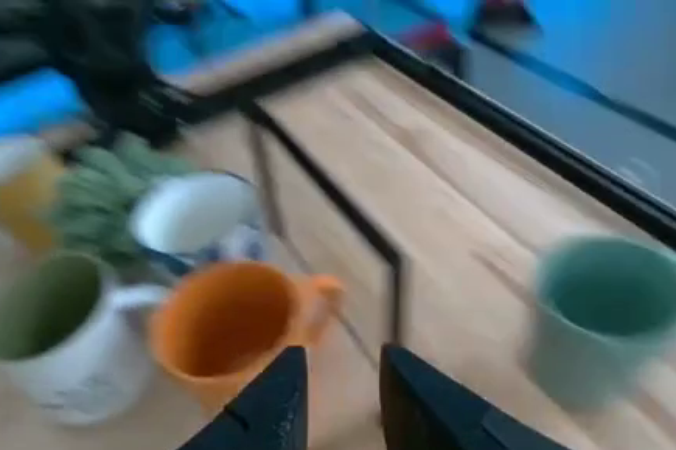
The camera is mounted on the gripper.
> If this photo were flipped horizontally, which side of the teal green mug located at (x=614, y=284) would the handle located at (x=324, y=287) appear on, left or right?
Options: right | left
right
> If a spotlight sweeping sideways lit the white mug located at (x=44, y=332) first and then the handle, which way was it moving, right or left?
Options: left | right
right
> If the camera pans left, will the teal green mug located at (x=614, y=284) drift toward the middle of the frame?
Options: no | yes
no
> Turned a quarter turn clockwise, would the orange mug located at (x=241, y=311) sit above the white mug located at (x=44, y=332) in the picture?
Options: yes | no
no
